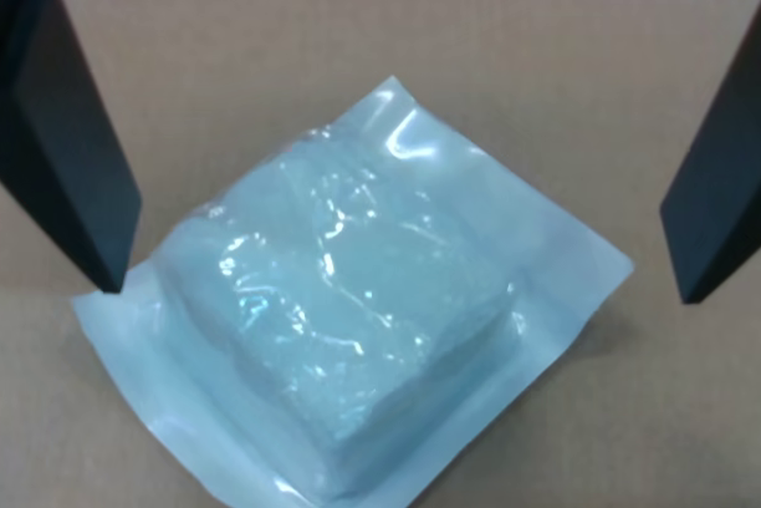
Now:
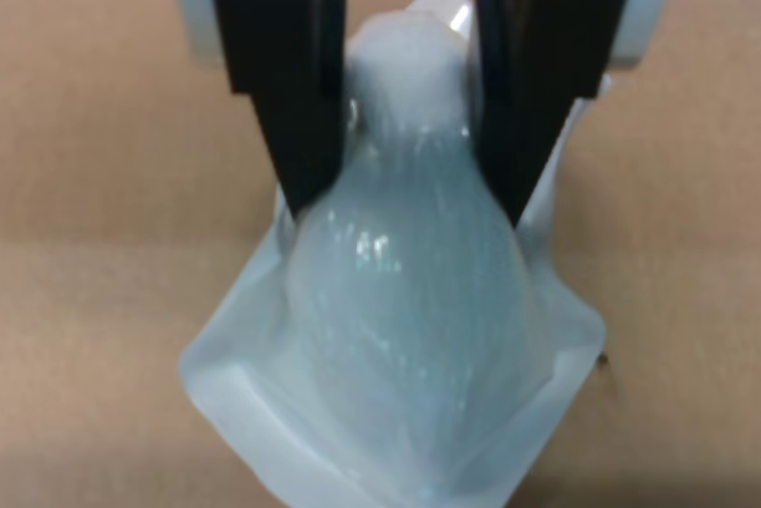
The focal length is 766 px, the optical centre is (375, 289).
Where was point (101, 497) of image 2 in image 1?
[69, 474]
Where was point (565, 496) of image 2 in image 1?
[461, 492]
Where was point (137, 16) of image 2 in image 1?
[128, 59]
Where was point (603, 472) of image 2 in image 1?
[495, 474]
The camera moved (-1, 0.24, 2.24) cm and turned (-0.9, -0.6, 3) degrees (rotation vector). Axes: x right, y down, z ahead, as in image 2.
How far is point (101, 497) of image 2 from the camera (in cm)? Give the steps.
Same point in image 1: (69, 474)
Lens distortion: small
Without the rotation = (69, 474) rotated by (0.9, 0.6, -3) degrees = (89, 476)
Disparity in y = 476 − 497 = -21 px
Pixels from centre = 476 − 289 = 187 px
Depth = (focal length × move down − pixels from centre × move ahead) ÷ disparity = (766 × 0.24 − 187 × 2.24) ÷ (-21) = (183.84 − 418.88) ÷ (-21) = -235.04 ÷ (-21) = 11.2 cm
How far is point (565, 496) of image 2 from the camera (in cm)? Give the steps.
Same point in image 1: (461, 492)
Lens distortion: small
Without the rotation = (461, 492) rotated by (0.9, 0.6, -3) degrees = (479, 474)
Disparity in x = 479 − 565 = -86 px
Pixels from centre = 479 − 375 = 104 px
Depth = (focal length × move right − pixels from centre × move ahead) ÷ disparity = (766 × (-1) − 104 × 2.24) ÷ (-86) = (-766 − 232.96) ÷ (-86) = -998.96 ÷ (-86) = 11.6 cm
